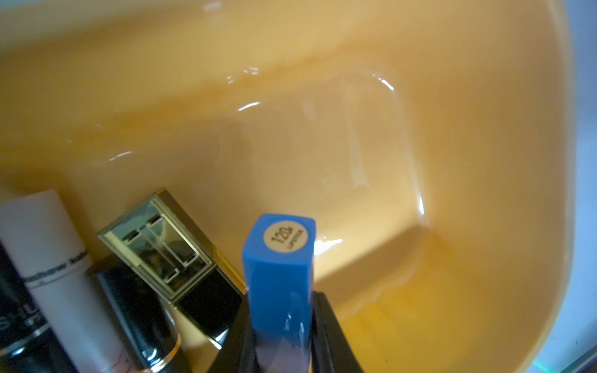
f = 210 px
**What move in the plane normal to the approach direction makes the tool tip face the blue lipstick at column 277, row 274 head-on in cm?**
Left by 0.5 cm, up by 4.2 cm.

